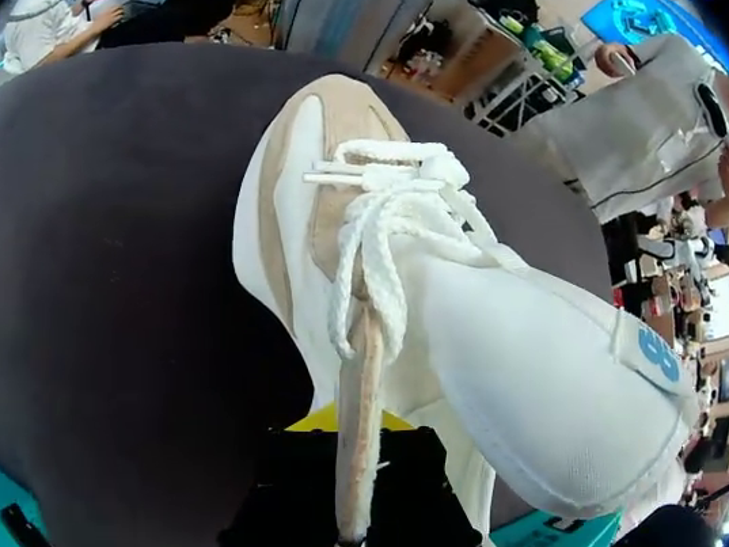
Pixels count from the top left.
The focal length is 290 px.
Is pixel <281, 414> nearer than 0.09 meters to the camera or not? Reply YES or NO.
NO
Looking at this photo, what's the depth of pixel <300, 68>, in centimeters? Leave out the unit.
32.7
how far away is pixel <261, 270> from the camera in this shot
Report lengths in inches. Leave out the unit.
4.8
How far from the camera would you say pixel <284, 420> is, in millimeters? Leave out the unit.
208
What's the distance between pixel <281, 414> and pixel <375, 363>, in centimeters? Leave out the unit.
17.5
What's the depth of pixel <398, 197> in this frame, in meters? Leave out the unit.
0.091
